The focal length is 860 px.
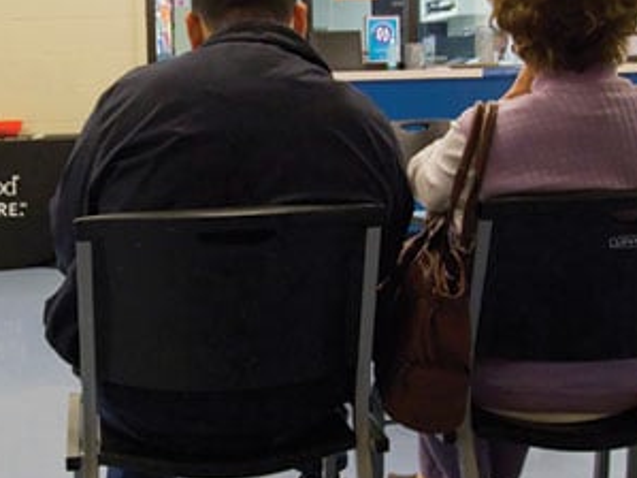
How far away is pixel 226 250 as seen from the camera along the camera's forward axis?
1176mm

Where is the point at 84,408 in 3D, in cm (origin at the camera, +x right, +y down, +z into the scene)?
(-35, 25, 125)

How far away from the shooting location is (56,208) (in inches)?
57.8

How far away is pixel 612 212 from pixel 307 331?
47 centimetres

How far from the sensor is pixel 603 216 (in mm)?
1348

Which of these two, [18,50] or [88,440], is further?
[18,50]

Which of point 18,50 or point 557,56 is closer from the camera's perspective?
point 557,56

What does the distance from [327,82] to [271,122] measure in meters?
0.15

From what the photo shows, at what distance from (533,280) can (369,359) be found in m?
0.27

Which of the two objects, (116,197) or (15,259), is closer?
(116,197)

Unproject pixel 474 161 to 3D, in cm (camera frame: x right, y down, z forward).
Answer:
(24, -13, 146)

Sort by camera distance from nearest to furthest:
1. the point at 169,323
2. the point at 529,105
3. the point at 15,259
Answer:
the point at 169,323, the point at 529,105, the point at 15,259

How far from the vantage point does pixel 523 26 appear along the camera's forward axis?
5.00 ft

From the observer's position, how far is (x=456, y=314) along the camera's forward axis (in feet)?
4.47

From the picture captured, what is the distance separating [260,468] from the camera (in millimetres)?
1316

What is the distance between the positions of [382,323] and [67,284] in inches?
21.1

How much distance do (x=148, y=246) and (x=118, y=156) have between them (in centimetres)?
26

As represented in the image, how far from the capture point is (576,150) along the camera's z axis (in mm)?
1490

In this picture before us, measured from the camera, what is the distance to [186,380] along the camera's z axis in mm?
1257

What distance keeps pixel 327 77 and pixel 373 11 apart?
518 cm

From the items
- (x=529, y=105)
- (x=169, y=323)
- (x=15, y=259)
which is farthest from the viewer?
(x=15, y=259)

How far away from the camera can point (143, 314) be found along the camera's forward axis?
1.21 meters

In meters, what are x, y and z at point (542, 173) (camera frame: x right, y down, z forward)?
(0.35, -0.11, 1.48)
